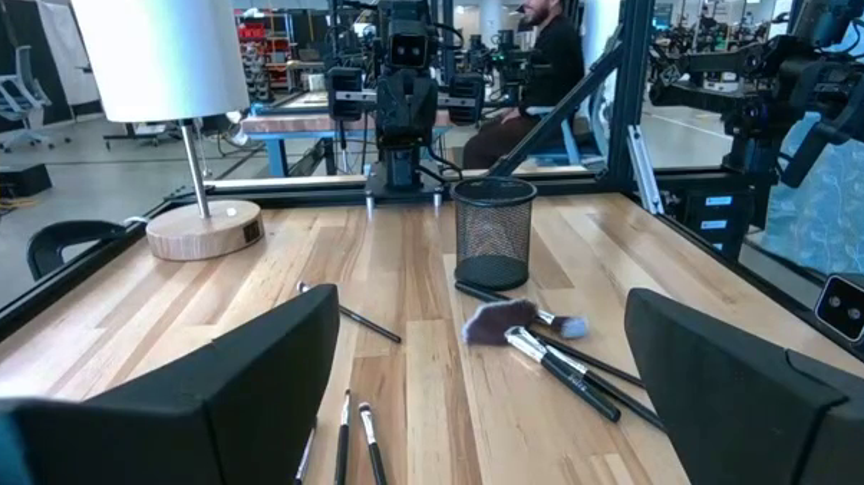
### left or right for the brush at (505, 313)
Right

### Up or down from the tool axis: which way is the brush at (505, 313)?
Down

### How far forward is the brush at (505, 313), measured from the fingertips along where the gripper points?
Roughly 10.7 inches

